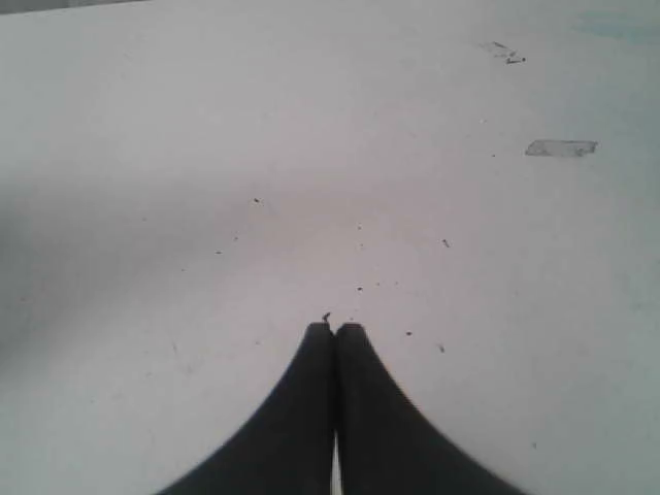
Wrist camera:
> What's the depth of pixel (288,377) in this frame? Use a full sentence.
The estimated depth of pixel (288,377) from the camera is 0.089 meters.
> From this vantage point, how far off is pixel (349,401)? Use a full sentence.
Relative to the camera, pixel (349,401) sits at a depth of 0.084 meters.
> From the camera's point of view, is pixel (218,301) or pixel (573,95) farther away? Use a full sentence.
Of pixel (573,95) and pixel (218,301), the more distant from the viewpoint is pixel (573,95).
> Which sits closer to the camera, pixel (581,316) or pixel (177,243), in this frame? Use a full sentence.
Checking pixel (581,316) against pixel (177,243), the one with less depth is pixel (581,316).
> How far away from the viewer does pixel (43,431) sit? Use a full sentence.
Pixel (43,431) is at a depth of 0.229 meters.
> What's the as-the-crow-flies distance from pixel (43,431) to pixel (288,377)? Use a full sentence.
From pixel (43,431) to pixel (288,377) it is 0.195 meters.
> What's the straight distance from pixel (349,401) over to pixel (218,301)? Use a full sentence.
The 3D distance between pixel (349,401) and pixel (218,301) comes to 0.208 meters.
